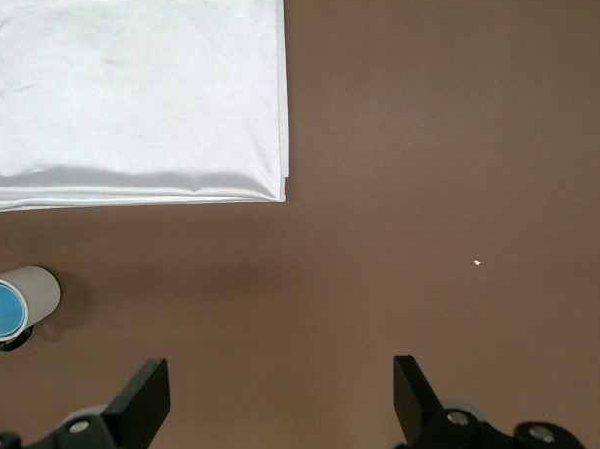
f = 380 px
[request] camera to the spot at pixel column 320, row 53 distance pls
Reply in plain English.
[reply] The depth of the spot at pixel column 320, row 53 is 56.3 centimeters.
[request] In this image, which is closer: the spot at pixel column 109, row 36 or the spot at pixel column 457, row 437? Reply in plain English.
[reply] Of the spot at pixel column 109, row 36 and the spot at pixel column 457, row 437, the camera is closer to the spot at pixel column 457, row 437.
[request] Please estimate how far the spot at pixel column 214, row 115 lies from the spot at pixel column 320, row 53. Reply in plain English.
[reply] The straight-line distance between the spot at pixel column 214, row 115 and the spot at pixel column 320, row 53 is 18.3 centimeters.
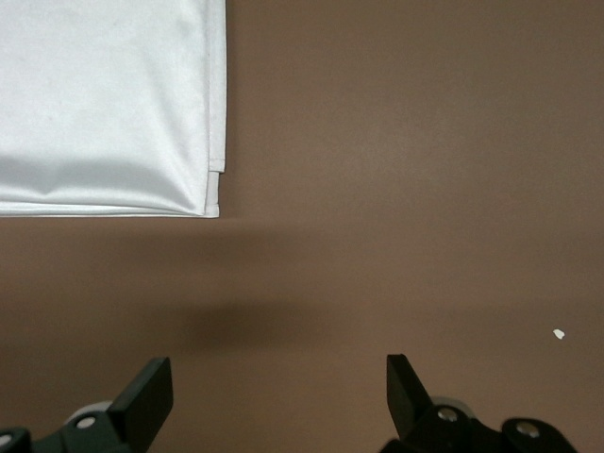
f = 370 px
[request] camera to the spot at pixel column 360, row 181 distance pls
Reply in plain English.
[reply] The depth of the spot at pixel column 360, row 181 is 31.1 centimeters.
[request] Please estimate how far the spot at pixel column 336, row 385 lies from the spot at pixel column 360, row 181. Reply in plain English.
[reply] The straight-line distance between the spot at pixel column 336, row 385 and the spot at pixel column 360, row 181 is 18.2 centimeters.
